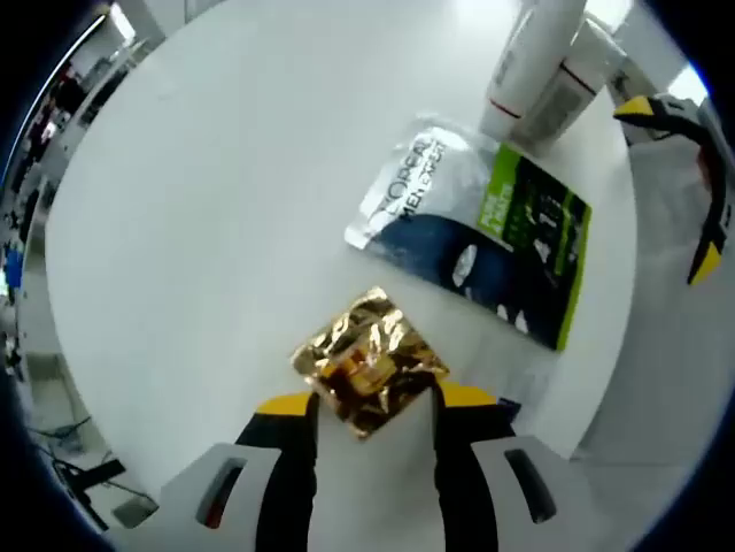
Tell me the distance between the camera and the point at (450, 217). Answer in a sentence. I'd estimate 13.2 cm.
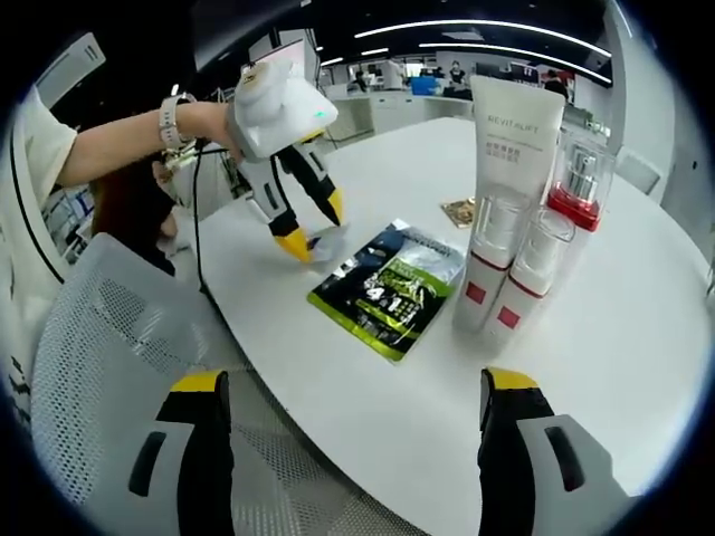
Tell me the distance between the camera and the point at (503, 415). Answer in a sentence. I'd estimate 6.2 cm.
